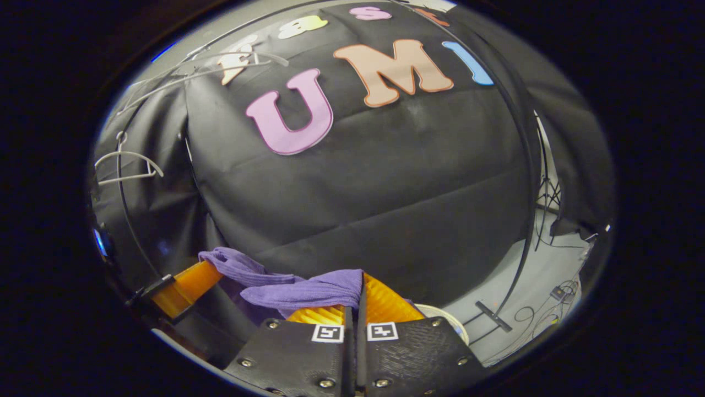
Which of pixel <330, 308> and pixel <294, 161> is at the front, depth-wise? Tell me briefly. pixel <330, 308>
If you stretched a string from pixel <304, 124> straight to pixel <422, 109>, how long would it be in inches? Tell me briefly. Roughly 14.8 inches in a straight line.
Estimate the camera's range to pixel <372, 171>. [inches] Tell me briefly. Close to 20.4 inches.
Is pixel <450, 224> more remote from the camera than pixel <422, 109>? yes
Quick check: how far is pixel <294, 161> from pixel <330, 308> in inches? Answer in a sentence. My estimate is 20.5 inches.
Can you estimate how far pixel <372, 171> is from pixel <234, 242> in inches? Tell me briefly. About 21.5 inches, straight-line.
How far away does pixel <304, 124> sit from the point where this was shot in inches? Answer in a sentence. That's 19.3 inches.
